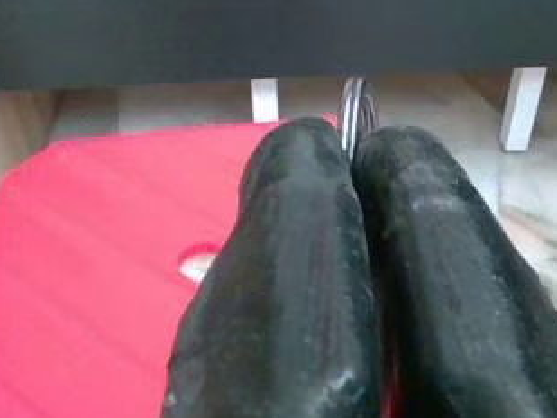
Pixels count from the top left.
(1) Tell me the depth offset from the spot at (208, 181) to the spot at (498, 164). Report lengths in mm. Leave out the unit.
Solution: 697
